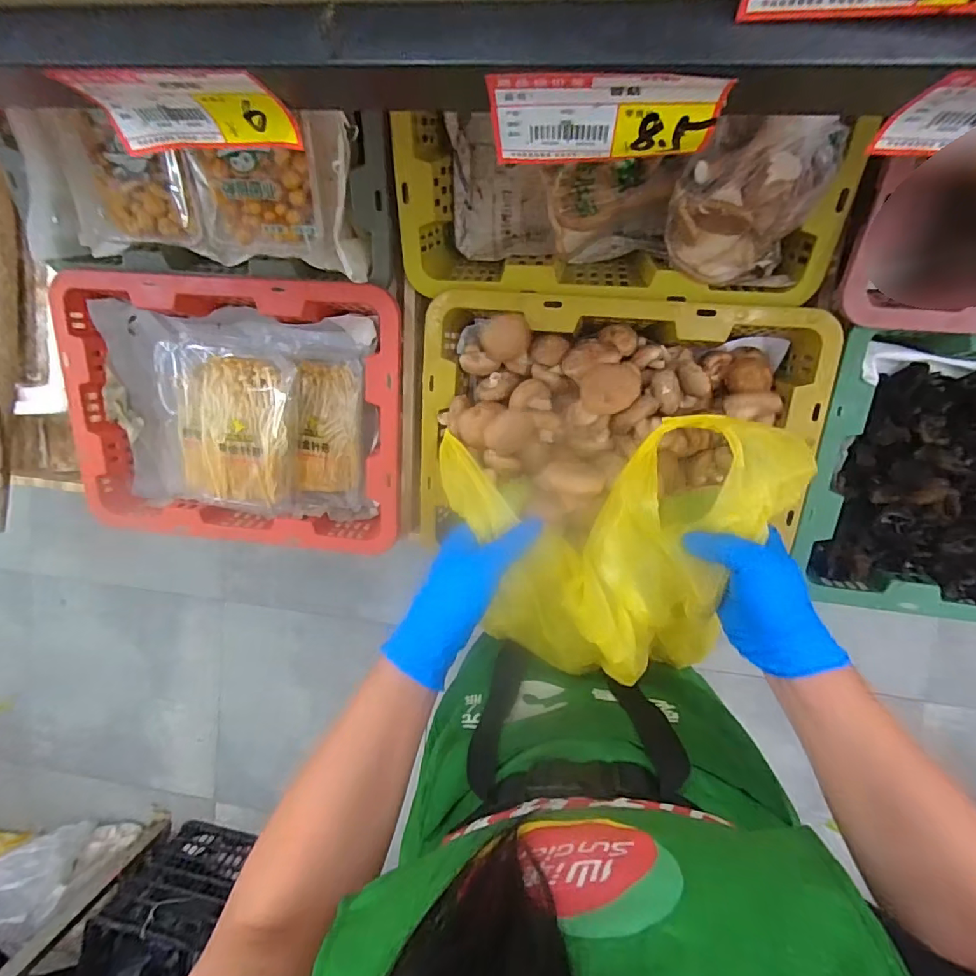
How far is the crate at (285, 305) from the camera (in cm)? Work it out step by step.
Edge pixels: (67, 406), (401, 406)
Actual size ≈ 38.2 cm
Size in the image = 401 - 67 = 334 px
Focal length ≈ 500 px
Distance = focal length * actual size / size in the image = 500 * 38.2 / 334 = 57.2 cm
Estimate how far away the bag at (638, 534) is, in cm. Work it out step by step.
Edge pixels: (438, 470), (817, 470)
Actual size ≈ 32.4 cm
Size in the image = 817 - 438 = 379 px
Distance = focal length * actual size / size in the image = 500 * 32.4 / 379 = 42.7 cm
